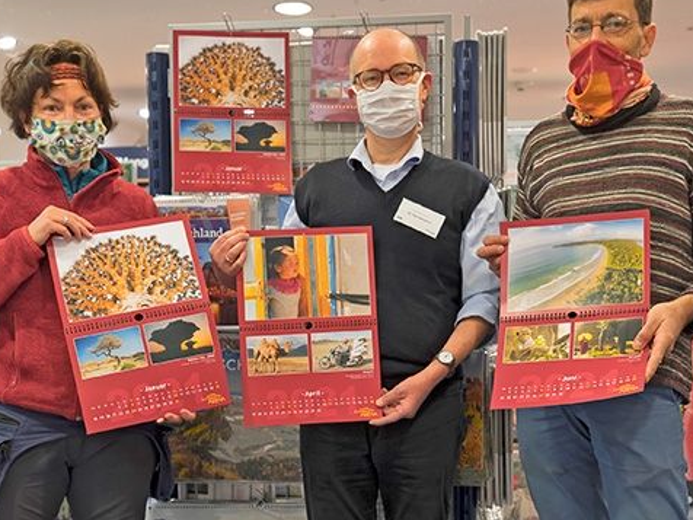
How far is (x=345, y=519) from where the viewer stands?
75.0 inches

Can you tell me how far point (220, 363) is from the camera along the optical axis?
199 cm

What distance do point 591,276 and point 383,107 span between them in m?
0.60

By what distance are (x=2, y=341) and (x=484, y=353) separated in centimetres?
121

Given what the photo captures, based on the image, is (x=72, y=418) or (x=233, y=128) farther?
(x=233, y=128)

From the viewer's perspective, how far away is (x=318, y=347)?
1985 mm

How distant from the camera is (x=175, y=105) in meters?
2.44

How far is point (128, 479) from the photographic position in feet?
6.22

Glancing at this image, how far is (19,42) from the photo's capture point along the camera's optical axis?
23.6 feet

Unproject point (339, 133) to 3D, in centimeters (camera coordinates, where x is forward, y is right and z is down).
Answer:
(250, -2, -36)

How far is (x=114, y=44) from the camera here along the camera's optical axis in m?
7.32

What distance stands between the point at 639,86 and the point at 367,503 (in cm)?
106

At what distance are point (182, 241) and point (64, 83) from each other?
0.43 metres

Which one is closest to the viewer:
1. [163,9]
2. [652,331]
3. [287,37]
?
[652,331]

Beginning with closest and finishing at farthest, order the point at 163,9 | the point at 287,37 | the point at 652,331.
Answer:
the point at 652,331, the point at 287,37, the point at 163,9

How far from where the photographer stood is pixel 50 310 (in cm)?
186

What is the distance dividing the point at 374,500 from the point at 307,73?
1.22m

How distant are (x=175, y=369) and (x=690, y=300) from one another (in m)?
1.09

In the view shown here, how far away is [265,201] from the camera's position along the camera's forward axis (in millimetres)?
2596

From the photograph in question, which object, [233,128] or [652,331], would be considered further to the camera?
[233,128]

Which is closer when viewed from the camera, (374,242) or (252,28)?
(374,242)

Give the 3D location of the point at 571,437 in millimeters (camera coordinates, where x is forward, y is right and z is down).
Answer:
(1879, 479, 379)

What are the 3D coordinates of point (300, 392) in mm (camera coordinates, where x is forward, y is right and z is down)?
(1975, -104, 299)
